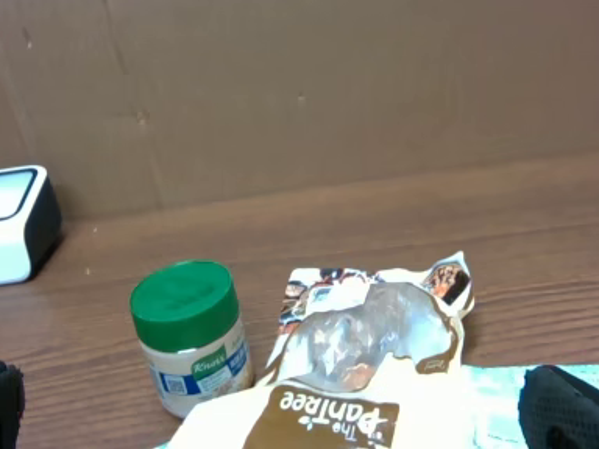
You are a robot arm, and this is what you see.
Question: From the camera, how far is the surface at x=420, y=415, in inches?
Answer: I'd estimate 10.3 inches.

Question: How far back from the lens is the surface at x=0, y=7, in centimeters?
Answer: 53.5 centimeters.

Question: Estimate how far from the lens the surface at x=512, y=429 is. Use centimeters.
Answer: I'd say 26.9 centimeters.

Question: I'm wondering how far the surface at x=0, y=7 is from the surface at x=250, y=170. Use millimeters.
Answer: I'd say 334 millimeters.

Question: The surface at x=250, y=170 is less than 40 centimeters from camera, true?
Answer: no

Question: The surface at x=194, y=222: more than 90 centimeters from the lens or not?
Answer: no

